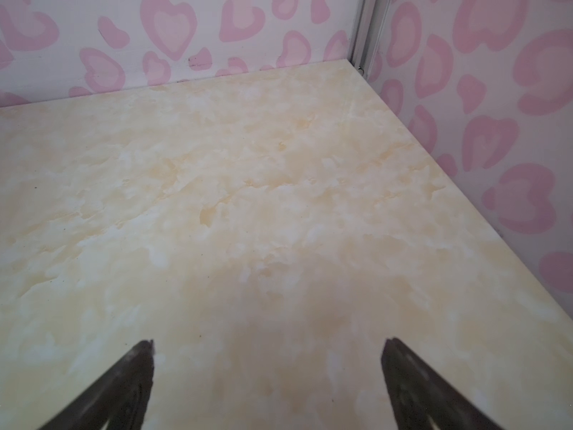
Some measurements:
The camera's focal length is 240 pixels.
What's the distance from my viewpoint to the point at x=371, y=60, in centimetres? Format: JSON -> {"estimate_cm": 41.7}
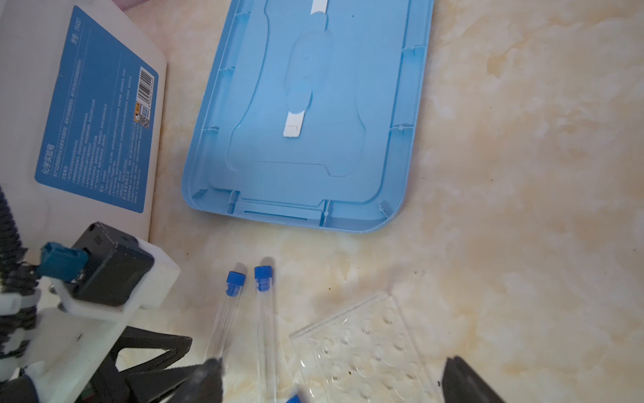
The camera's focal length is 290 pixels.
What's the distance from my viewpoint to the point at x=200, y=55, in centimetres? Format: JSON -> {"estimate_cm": 39.6}
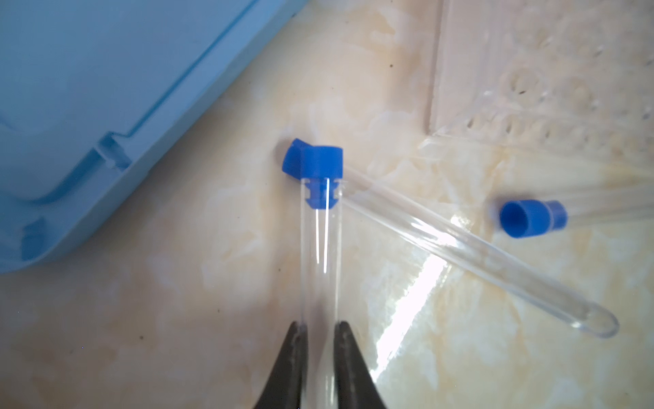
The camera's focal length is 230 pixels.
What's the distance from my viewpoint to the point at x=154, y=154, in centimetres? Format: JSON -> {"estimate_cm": 9.5}
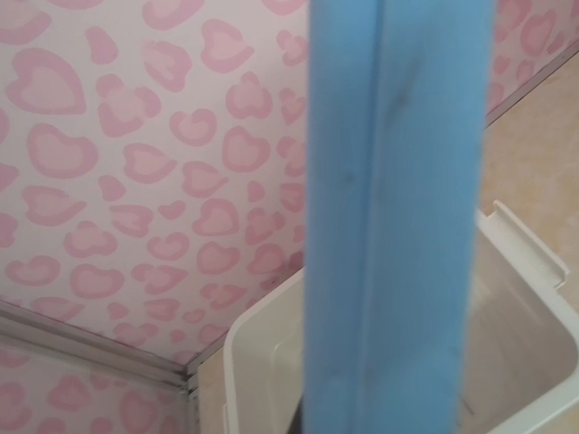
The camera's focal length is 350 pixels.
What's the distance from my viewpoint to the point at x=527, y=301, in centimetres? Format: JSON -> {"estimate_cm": 29.1}
